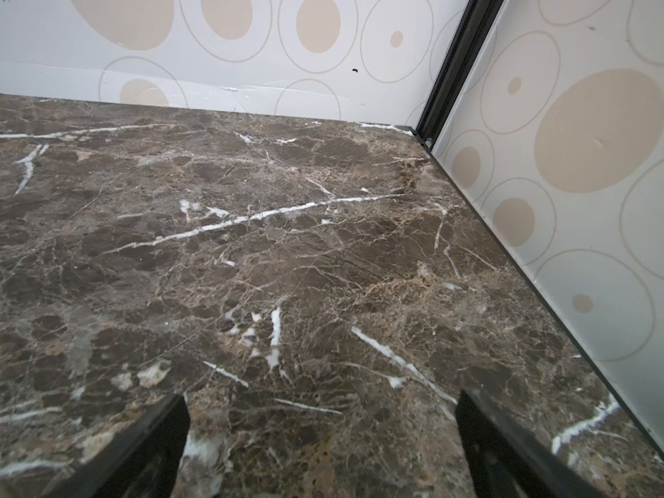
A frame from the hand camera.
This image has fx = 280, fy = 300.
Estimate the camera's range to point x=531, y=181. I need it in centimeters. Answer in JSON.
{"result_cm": 33.4}
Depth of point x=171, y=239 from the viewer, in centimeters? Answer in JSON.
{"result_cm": 21.4}
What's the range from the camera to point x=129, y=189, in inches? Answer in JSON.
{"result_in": 9.4}
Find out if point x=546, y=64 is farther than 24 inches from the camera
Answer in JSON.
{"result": false}
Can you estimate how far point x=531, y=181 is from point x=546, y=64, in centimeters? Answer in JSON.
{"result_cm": 11.7}
